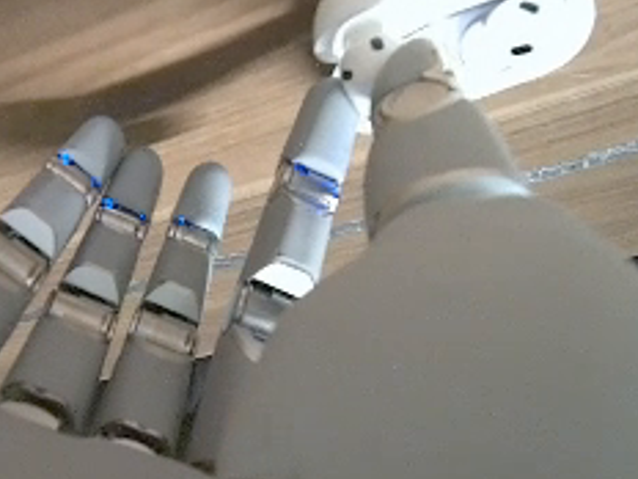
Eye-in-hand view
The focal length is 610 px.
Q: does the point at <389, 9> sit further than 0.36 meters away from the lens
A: no
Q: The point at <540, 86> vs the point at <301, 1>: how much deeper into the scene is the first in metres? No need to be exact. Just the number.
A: 0.08
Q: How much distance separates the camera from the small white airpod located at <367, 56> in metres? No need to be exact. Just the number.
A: 0.15
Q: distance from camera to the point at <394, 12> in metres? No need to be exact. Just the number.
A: 0.15
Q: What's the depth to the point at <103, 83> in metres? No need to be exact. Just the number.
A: 0.17
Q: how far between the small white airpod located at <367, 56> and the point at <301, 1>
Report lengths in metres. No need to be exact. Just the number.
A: 0.03
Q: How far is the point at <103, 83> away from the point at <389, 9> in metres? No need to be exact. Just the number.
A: 0.08
